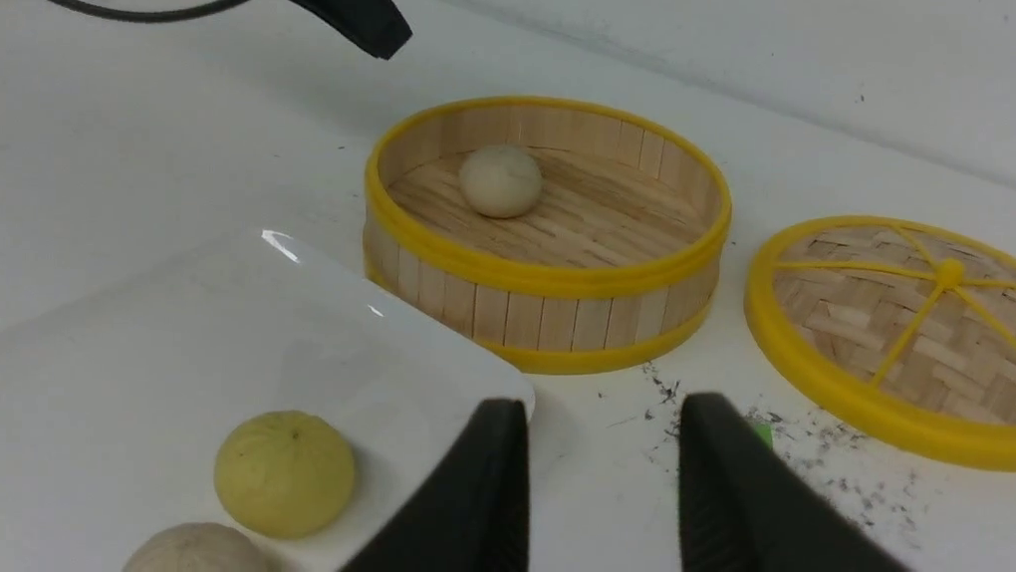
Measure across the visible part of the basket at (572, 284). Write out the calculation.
Physical span ≈ 19.8 cm
Opposite edges: (368, 210), (718, 260)
Span in the image = sqrt((718 - 368)^2 + (260 - 210)^2) = 354 px
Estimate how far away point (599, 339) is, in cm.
48.2
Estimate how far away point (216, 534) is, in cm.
33.4
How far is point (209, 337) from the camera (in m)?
0.476
